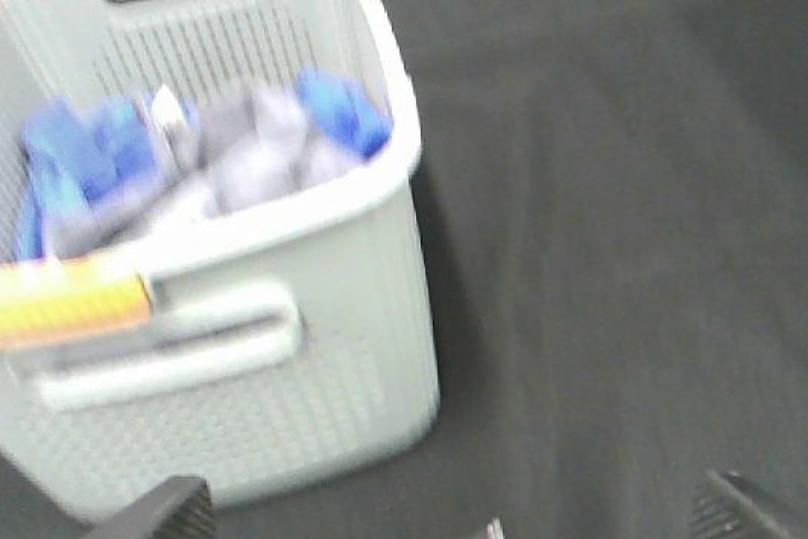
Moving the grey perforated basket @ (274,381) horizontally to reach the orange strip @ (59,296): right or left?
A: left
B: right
A
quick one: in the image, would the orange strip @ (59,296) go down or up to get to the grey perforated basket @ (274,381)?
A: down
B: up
A
